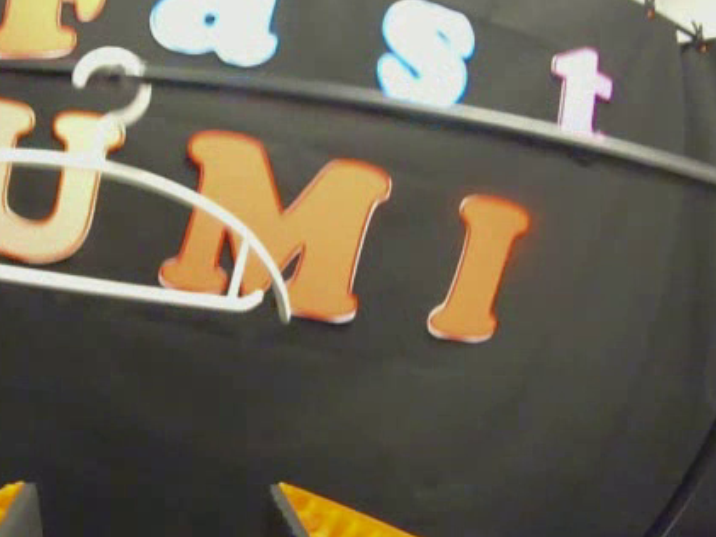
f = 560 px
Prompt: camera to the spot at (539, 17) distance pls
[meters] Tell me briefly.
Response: The camera sees the spot at (539, 17) at a depth of 0.852 meters.

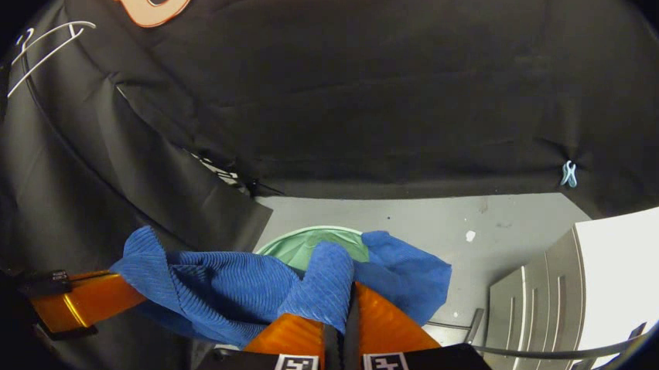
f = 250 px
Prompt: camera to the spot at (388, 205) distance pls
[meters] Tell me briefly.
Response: The camera sees the spot at (388, 205) at a depth of 1.106 meters.

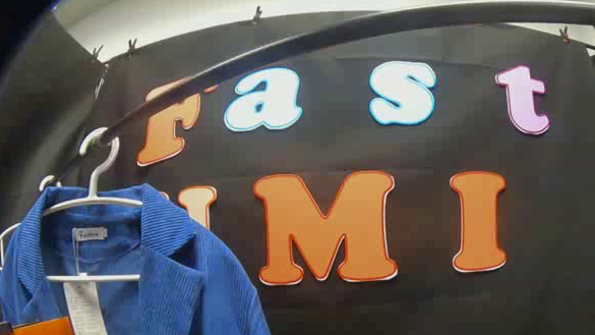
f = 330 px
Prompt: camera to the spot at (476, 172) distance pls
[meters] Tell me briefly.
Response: The camera sees the spot at (476, 172) at a depth of 0.845 meters.

